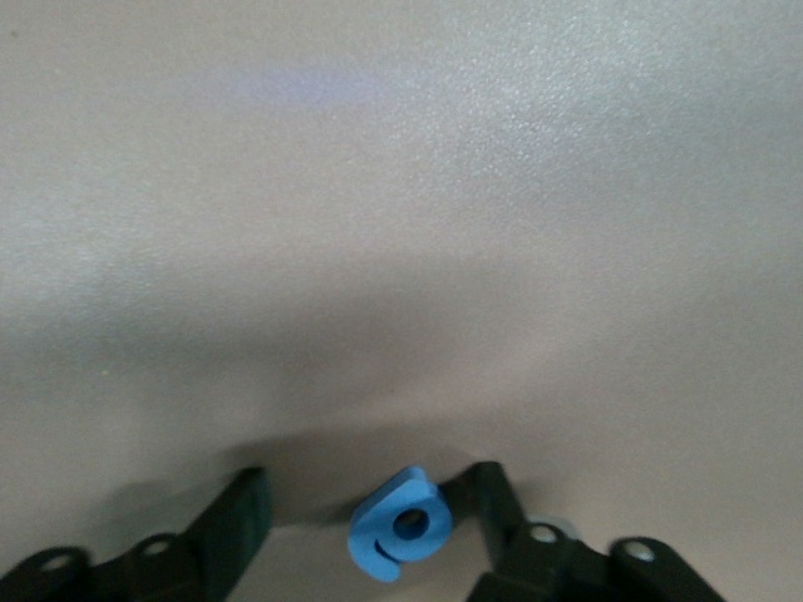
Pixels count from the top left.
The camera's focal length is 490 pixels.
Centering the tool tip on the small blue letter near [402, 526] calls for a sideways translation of 1.0 centimetres to the right.
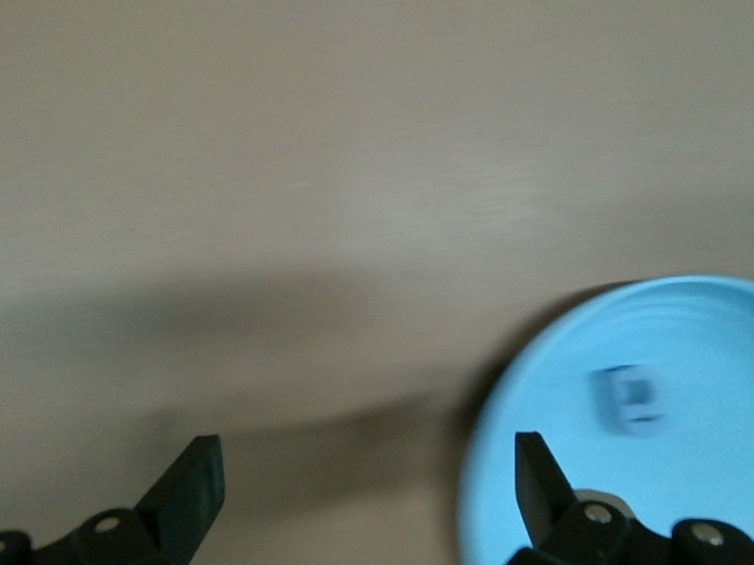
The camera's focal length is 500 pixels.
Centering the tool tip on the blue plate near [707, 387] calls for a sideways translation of 15.6 centimetres to the right.
